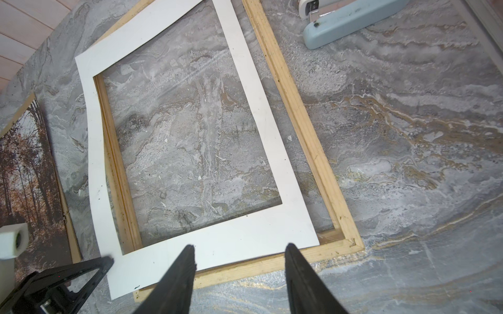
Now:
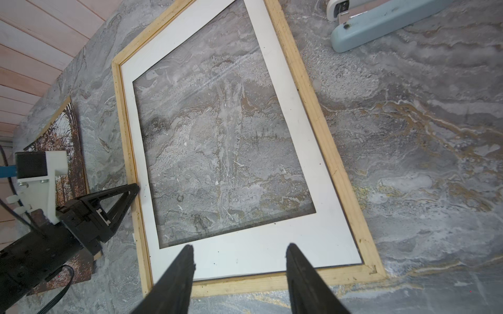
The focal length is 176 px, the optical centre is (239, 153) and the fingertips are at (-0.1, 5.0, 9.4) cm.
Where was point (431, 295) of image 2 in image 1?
[391, 264]
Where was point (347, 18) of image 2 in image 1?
[317, 17]
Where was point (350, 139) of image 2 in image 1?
[322, 130]
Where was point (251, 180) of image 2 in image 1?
[233, 174]
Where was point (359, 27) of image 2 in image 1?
[327, 25]
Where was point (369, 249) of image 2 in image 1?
[349, 224]
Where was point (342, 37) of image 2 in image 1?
[313, 35]
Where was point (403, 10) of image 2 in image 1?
[365, 11]
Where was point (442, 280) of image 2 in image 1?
[399, 250]
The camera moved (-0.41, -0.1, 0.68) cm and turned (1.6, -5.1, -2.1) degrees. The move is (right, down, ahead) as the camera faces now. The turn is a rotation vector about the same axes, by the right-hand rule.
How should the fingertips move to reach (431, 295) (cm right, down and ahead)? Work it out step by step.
In image 1: (391, 264)
Lens distortion: small
With the camera's turn undone = (391, 264) rotated by (-1.6, 5.1, 2.1) degrees = (419, 288)
Shift in x = 419 - 431 = -12 px
Pixels from centre = 419 - 239 = 180 px
Depth = (focal length * move right - pixels from centre * move ahead) / shift = (176 * (-0.41) - 180 * 0.68) / (-12) = (-72.16 - 122.4) / (-12) = -194.56 / (-12) = 16.2 cm
Right of the camera ≈ 17.8 cm
Down from the camera ≈ 12.2 cm
Offset = (right, down, depth) - fingertips = (17.8, 12.2, 16.2) - (-0.1, 5.0, 9.4) = (17.9, 7.2, 6.8) cm
Is that point where the fingertips would close? no
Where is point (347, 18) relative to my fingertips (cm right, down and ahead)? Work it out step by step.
In image 1: (317, 17)
Lens distortion: small
With the camera's turn undone = (317, 17) rotated by (-1.6, 5.1, 2.1) degrees = (340, 22)
Shift in x = 340 - 347 = -7 px, too small to triangulate
Estimated depth ≈ 18.7 cm
Right of the camera ≈ 11.6 cm
Down from the camera ≈ -13.6 cm
Offset = (right, down, depth) - fingertips = (11.6, -13.6, 18.7) - (-0.1, 5.0, 9.4) = (11.7, -18.6, 9.3) cm
Is that point where the fingertips would close? no
